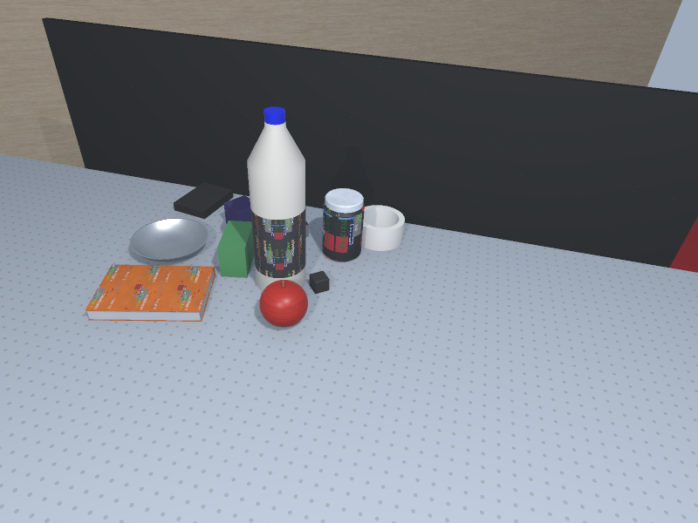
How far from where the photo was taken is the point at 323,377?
0.705 metres

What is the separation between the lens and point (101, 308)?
76.8 cm

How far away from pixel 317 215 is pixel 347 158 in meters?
0.390

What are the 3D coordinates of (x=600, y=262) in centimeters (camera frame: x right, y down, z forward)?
(50.5, 0.3, 97.8)

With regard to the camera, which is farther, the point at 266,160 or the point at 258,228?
the point at 258,228

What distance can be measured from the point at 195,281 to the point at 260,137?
281mm

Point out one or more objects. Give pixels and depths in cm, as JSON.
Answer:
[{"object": "box", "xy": [203, 200], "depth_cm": 105.4}, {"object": "block", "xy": [236, 249], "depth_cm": 84.5}, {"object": "cube", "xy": [318, 281], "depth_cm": 84.1}, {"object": "book", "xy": [153, 293], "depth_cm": 80.3}]

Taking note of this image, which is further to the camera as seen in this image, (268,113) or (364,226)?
(364,226)

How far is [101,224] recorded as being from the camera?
99.7cm

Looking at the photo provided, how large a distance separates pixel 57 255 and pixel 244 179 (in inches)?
27.59

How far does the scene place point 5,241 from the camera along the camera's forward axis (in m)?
0.934

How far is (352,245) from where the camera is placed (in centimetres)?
91.1

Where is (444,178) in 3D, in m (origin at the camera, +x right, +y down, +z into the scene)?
(0.267, -0.233, 1.363)

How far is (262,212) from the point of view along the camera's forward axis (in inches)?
29.56

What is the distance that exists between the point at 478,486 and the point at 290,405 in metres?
0.258

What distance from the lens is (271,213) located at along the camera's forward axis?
29.39 inches

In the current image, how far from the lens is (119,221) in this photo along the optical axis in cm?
100.8

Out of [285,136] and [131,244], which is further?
[131,244]
